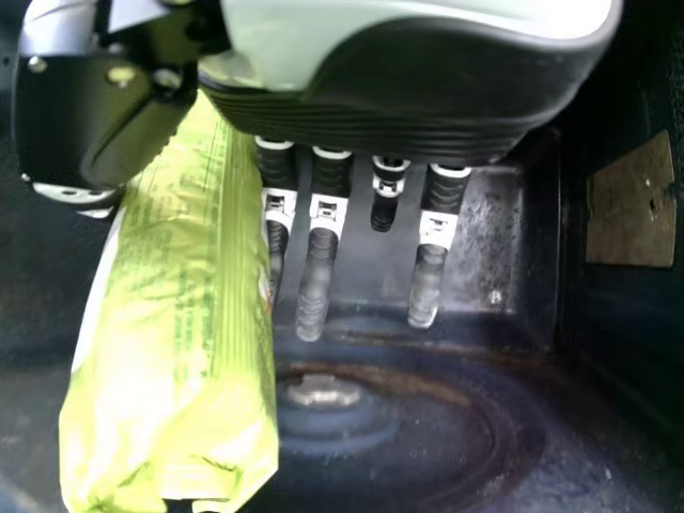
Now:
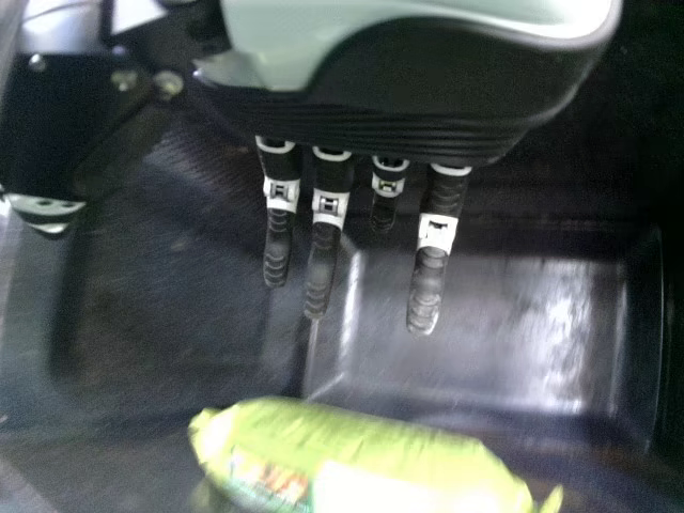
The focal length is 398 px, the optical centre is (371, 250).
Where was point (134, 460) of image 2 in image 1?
[37, 382]
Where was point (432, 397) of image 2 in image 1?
[336, 304]
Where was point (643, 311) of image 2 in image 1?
[540, 215]
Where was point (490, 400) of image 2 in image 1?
[390, 304]
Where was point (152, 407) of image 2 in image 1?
[56, 334]
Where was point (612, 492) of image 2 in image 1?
[496, 393]
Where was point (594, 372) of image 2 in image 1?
[492, 275]
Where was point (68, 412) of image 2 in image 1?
out of view
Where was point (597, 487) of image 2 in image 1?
[483, 388]
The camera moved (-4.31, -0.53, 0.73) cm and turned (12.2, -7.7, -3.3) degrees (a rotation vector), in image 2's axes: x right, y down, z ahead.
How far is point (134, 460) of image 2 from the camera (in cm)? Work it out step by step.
Same point in image 1: (37, 382)
Lens distortion: too large to triangulate
Depth ≈ 14.8 cm
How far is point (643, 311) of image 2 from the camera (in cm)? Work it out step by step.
Same point in image 1: (540, 215)
Lens distortion: too large to triangulate
Depth ≈ 27.9 cm
